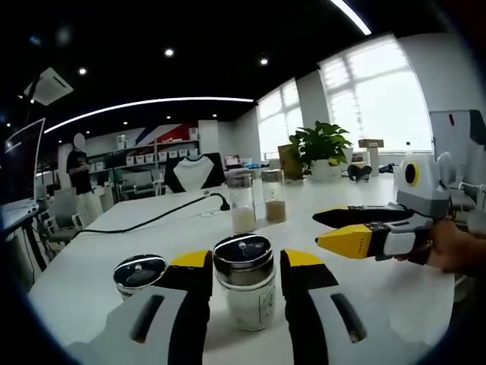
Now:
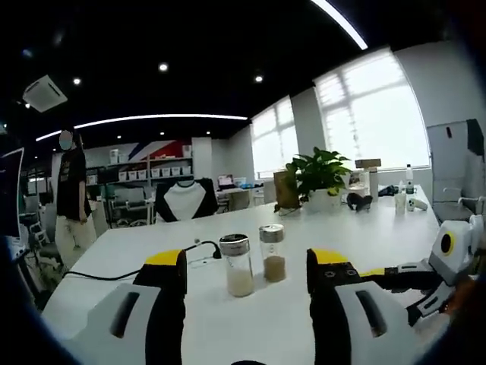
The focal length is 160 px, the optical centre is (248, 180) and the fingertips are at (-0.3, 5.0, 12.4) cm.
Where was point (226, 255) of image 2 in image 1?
[231, 191]
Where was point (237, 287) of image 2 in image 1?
[241, 223]
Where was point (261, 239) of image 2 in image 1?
[263, 180]
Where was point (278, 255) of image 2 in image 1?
[278, 200]
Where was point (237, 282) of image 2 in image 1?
[241, 216]
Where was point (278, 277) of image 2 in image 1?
[279, 218]
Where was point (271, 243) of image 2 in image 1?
[272, 184]
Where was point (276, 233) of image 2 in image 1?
[276, 173]
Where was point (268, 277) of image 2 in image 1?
[269, 219]
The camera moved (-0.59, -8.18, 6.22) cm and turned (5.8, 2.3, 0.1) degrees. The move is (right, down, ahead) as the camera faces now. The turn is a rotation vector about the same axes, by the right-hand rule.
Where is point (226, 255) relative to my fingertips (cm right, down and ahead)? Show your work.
In image 1: (231, 191)
Lens distortion: too large to triangulate
Estimated depth ≈ 25.2 cm
Right of the camera ≈ -3.7 cm
Down from the camera ≈ 12.7 cm
Offset = (right, down, depth) − fingertips = (-3.7, 12.7, 25.2) − (-0.3, 5.0, 12.4) = (-3.4, 7.7, 12.8) cm
Between the fingers? no
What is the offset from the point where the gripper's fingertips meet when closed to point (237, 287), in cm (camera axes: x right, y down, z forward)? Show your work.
In image 1: (241, 223)
Lens distortion: too large to triangulate
Estimated depth ≈ 25.3 cm
Right of the camera ≈ -2.0 cm
Down from the camera ≈ 20.2 cm
Offset = (right, down, depth) − fingertips = (-2.0, 20.2, 25.3) − (-0.3, 5.0, 12.4) = (-1.7, 15.2, 12.9) cm
Between the fingers? no
